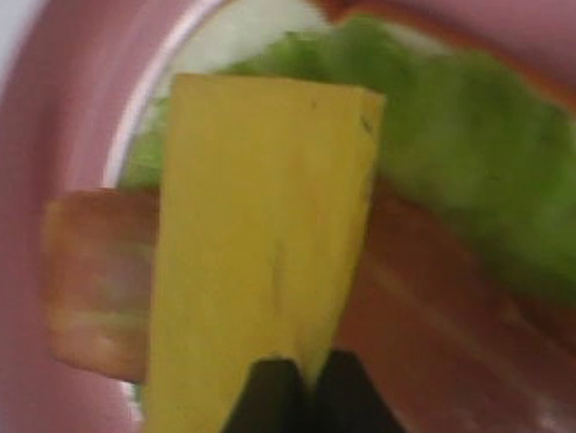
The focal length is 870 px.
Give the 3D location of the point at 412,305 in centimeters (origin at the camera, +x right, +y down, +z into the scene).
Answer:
(2.4, 1.7, 16.8)

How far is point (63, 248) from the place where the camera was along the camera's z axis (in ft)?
0.643

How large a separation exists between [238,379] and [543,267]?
0.062m

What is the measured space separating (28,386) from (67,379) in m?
0.010

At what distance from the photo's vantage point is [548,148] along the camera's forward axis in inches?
6.29

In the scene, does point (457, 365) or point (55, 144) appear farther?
point (55, 144)

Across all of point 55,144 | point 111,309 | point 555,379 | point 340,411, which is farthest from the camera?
point 55,144

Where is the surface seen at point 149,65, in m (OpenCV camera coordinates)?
(-0.034, -0.037, 0.212)

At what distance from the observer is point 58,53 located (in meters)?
0.208

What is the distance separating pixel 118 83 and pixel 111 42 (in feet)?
0.033

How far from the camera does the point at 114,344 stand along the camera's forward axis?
19.8 cm

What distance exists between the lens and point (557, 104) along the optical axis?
16.1cm

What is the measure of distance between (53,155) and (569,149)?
0.413 feet

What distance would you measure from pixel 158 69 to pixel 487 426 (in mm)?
112

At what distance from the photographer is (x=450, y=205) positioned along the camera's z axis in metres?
0.168

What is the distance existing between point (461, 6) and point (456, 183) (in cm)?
4.3

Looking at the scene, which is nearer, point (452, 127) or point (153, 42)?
point (452, 127)

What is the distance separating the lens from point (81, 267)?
19.5cm

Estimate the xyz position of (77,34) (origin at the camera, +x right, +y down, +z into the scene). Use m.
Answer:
(-0.050, -0.043, 0.207)

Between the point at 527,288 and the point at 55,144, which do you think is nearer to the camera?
the point at 527,288

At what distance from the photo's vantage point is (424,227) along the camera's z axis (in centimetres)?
16.6

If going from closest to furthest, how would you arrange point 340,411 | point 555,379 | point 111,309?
point 340,411, point 555,379, point 111,309

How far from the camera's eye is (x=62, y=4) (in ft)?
0.657
